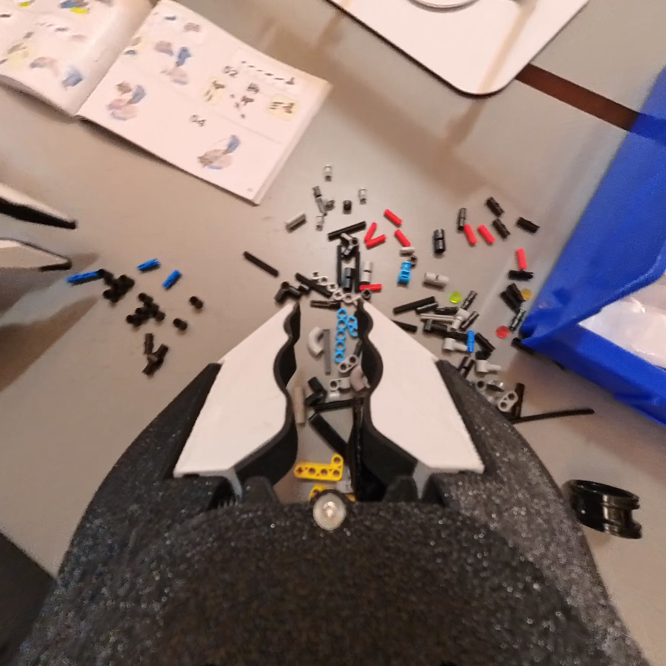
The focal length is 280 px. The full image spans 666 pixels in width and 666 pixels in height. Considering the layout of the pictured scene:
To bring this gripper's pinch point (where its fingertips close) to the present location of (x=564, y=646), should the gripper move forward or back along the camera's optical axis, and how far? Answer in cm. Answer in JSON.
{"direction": "back", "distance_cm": 11.5}

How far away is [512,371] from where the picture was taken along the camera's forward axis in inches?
7.77

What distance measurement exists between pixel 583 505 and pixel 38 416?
36.5 cm

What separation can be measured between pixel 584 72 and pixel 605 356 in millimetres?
255

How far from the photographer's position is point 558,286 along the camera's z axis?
0.178m

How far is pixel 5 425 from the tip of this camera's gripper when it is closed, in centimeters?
25.4

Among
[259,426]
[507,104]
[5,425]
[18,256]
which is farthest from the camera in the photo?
[507,104]

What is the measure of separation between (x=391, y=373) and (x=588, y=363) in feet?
0.445

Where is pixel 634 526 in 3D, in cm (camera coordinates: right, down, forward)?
(16.5, 10.6, 15.3)

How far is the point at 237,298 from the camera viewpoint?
0.699 ft

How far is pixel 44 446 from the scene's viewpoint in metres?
0.198

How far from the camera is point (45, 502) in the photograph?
192mm

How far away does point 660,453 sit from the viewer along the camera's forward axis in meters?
0.185

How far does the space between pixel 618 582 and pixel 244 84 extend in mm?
453

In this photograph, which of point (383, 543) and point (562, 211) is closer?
point (383, 543)

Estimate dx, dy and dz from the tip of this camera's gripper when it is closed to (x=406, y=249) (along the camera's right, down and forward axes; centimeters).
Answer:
(5.6, -4.8, 5.7)

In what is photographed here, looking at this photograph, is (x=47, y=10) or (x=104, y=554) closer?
(x=104, y=554)

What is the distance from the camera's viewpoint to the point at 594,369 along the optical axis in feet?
0.503

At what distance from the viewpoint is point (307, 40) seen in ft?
0.818

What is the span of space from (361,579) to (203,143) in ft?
0.965

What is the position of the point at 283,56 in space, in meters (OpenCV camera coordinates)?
(-0.044, -0.245, 0.247)

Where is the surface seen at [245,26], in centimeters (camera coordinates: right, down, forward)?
(-7.9, -27.8, 25.4)

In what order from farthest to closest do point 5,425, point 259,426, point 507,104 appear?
point 507,104, point 5,425, point 259,426

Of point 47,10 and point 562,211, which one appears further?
point 47,10

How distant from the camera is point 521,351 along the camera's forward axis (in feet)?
0.656

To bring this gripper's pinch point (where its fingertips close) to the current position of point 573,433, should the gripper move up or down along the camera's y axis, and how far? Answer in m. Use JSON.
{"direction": "down", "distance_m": 0.083}

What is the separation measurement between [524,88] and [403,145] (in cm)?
11.5
